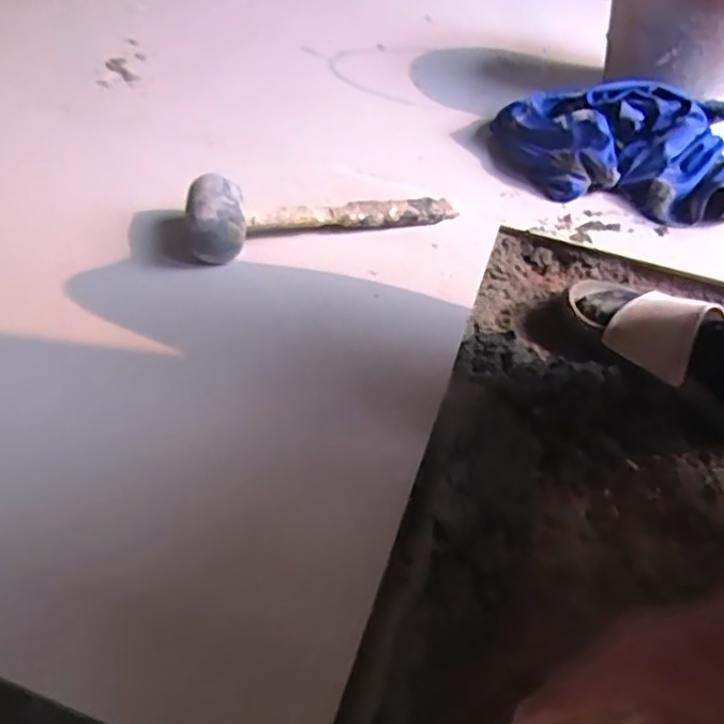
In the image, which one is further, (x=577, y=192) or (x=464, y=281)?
(x=577, y=192)

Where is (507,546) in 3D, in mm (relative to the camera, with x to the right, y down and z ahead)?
(110, 139, 493)

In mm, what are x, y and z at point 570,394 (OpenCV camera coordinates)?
(188, 29, 588)

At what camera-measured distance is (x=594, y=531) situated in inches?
20.79

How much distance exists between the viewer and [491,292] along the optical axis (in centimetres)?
69.2

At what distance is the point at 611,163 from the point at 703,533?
44.9 cm

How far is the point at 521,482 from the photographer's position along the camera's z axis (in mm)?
526

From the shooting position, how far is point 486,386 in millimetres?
581

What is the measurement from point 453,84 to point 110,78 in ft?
1.717

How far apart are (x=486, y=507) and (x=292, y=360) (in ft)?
0.724

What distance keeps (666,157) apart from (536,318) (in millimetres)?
289

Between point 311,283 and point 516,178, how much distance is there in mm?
328

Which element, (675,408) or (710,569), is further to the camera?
(675,408)

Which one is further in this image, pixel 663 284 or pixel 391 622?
pixel 663 284

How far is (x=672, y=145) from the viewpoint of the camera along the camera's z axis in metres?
0.774

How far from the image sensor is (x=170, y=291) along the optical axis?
24.27 inches

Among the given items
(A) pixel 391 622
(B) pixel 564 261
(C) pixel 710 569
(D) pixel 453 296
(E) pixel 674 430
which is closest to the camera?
(A) pixel 391 622

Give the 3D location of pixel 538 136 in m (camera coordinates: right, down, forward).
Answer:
(0.219, -0.280, 0.805)

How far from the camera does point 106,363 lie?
1.893 feet

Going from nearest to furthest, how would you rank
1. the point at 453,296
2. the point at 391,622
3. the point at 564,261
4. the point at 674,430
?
the point at 391,622, the point at 674,430, the point at 453,296, the point at 564,261

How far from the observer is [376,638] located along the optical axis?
0.420 m

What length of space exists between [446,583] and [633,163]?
586mm

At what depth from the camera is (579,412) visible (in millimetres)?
582
